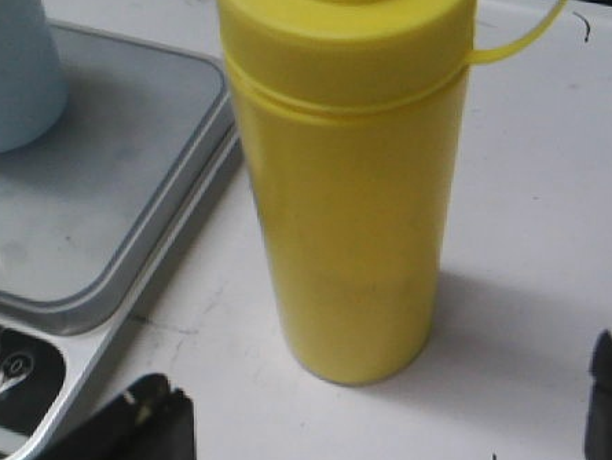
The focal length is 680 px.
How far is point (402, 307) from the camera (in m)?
0.234
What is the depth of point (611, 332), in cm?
28.4
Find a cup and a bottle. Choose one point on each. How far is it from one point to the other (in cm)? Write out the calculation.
Cup: pixel (2, 90), depth ≈ 26.1 cm
Bottle: pixel (347, 13), depth ≈ 14.3 cm
Offset across the image ≈ 13.6 cm
Depth offset = 26.1 - 14.3 = 11.8 cm
Straight-line distance = √(offset across the image² + depth offset²) = √(13.6² + 11.8²) = 18.0 cm
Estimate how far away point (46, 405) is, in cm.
24.1
